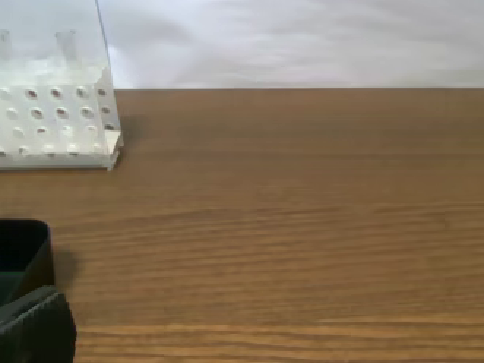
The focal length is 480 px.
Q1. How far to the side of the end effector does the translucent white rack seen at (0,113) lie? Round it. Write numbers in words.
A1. Left: twenty-nine centimetres.

